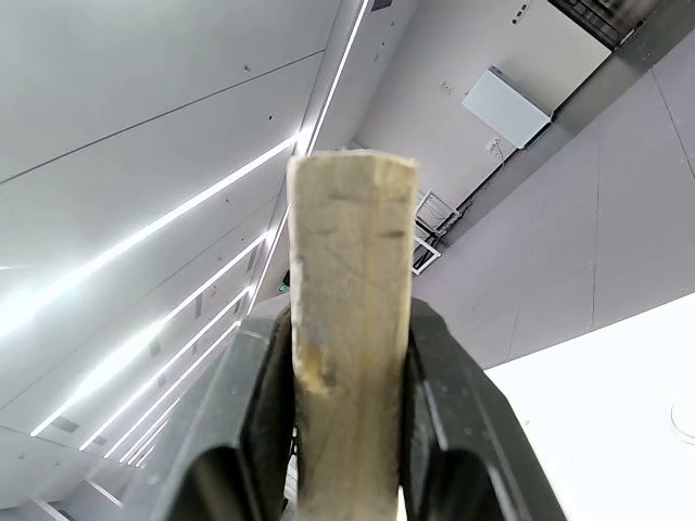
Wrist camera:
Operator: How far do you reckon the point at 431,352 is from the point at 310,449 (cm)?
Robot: 3.3 centimetres.
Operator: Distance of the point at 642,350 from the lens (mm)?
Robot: 343 millimetres.
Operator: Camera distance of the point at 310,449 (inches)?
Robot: 2.8 inches.
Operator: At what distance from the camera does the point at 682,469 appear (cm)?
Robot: 24.3 centimetres.
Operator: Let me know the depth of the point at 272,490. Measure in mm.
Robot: 63 millimetres.
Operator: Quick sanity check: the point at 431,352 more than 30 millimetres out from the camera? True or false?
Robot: True.
